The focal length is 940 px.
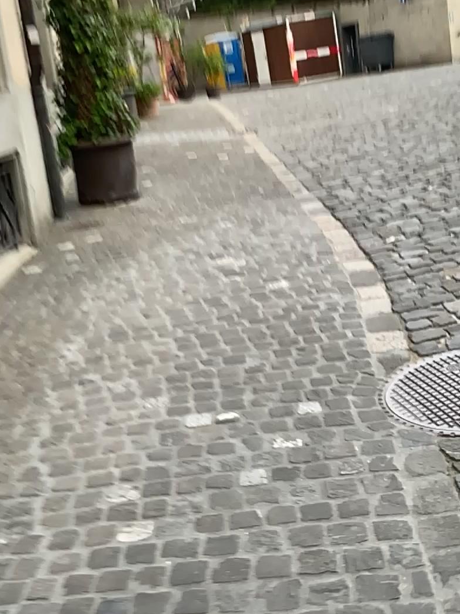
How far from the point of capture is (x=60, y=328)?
14.5 ft

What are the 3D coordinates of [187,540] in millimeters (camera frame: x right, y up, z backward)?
(-110, -622, -2567)

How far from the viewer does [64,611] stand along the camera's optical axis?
7.70 feet

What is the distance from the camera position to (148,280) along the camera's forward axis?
16.4 ft

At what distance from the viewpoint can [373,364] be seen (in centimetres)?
362

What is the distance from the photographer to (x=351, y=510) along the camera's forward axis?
2618 mm

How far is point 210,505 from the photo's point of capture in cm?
273

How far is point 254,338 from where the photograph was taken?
402cm

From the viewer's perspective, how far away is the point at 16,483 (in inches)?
118

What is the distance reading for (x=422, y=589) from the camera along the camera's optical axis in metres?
2.25
